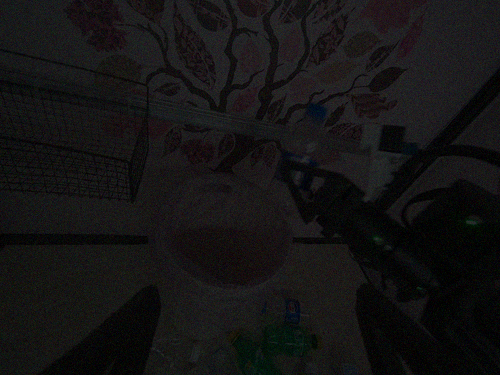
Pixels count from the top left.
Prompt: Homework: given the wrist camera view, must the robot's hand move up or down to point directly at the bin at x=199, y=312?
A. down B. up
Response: A. down

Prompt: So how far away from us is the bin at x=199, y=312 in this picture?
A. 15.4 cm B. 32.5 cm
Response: B. 32.5 cm

